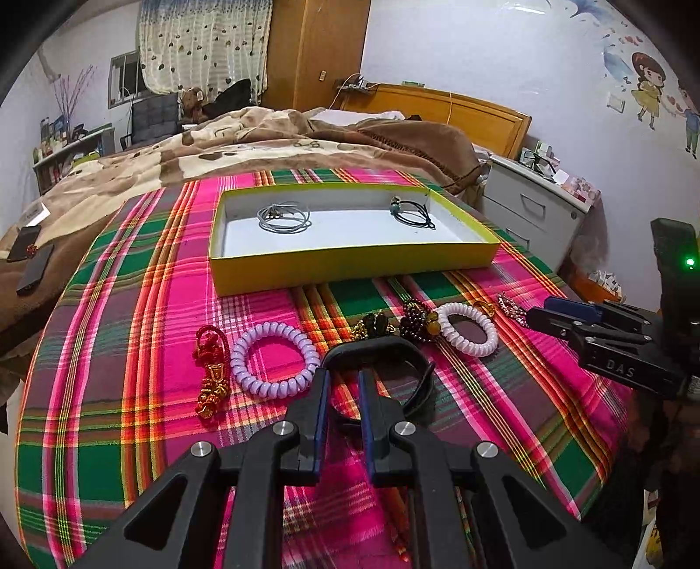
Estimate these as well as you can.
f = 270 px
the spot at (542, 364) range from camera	17.4 centimeters
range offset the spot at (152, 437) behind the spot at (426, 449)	3.5 centimeters
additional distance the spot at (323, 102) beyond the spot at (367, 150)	73.1 centimeters
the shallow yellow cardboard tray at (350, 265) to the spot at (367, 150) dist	90.0 centimeters
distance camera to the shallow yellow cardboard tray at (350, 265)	20.7 centimeters
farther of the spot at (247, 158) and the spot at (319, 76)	the spot at (319, 76)
